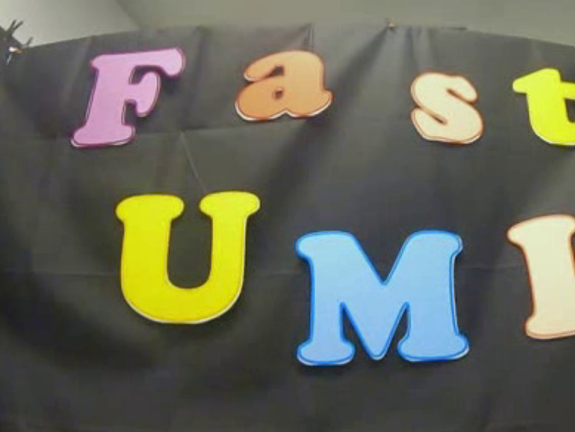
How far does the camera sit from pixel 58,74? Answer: 54 in
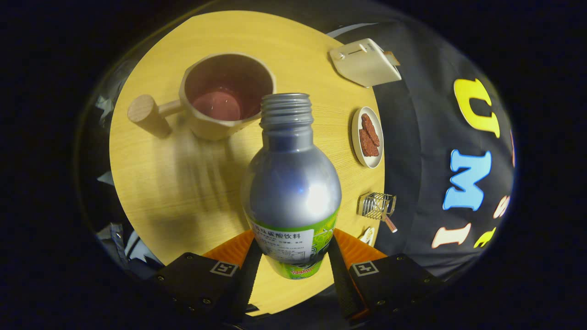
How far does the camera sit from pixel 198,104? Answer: 6 in
